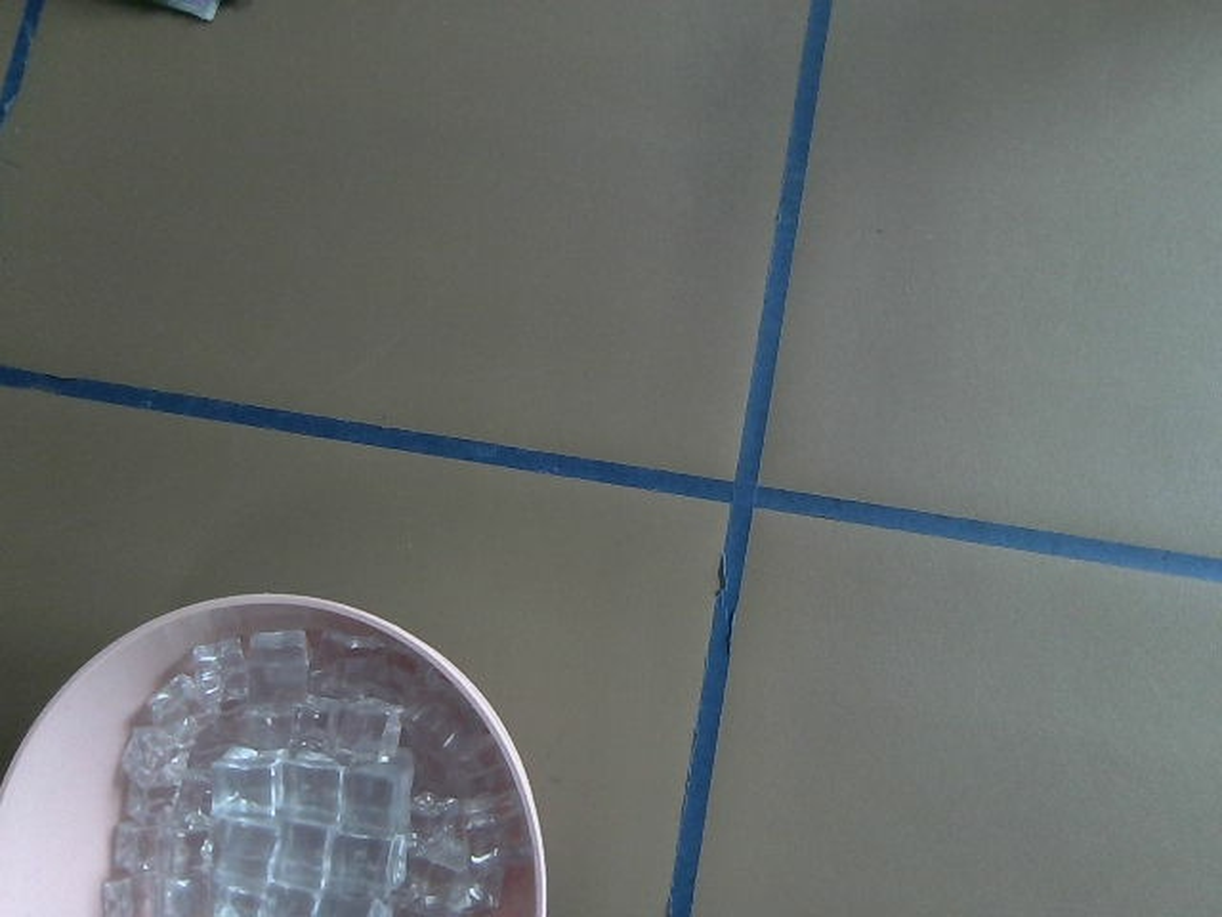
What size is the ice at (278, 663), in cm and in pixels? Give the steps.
Real span ≈ 2.7 cm
Opposite edges: (278, 633), (278, 702)
Apparent span = 702 − 633 = 69 px
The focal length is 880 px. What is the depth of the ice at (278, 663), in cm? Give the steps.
Distance = focal length × real span ÷ apparent span = 880 × 2.7 ÷ 69 = 34.4 cm
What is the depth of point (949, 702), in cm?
38.9
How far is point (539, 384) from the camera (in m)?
0.42
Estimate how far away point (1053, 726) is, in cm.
38.5
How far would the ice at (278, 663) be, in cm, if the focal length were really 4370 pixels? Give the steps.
Distance = focal length × real span ÷ apparent span = 4370 × 2.7 ÷ 69 = 171.0 cm
